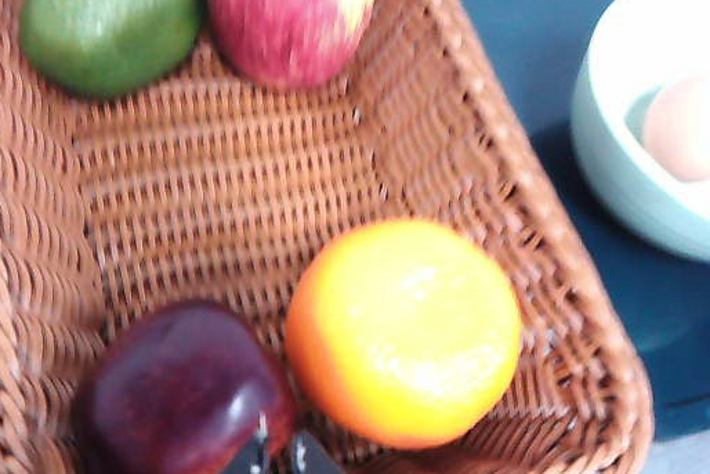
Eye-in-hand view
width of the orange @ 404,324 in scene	7cm.
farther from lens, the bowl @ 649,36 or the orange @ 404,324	The bowl.
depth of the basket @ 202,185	27cm.
